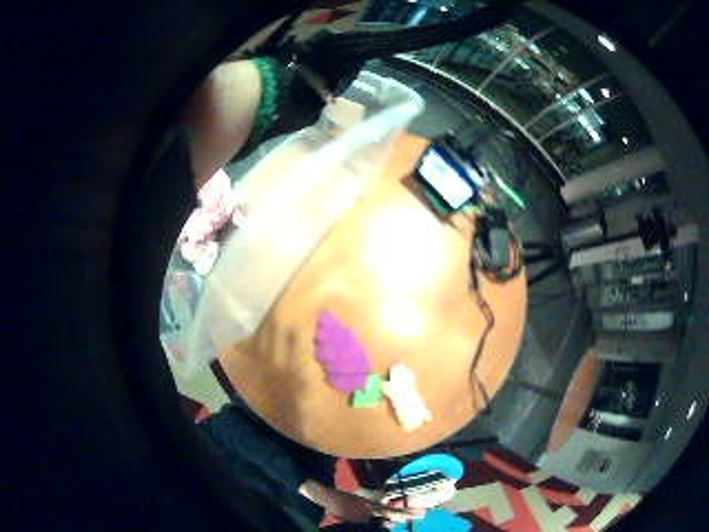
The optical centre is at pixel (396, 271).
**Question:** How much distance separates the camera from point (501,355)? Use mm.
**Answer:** 362

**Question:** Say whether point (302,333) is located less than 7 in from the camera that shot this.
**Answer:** no

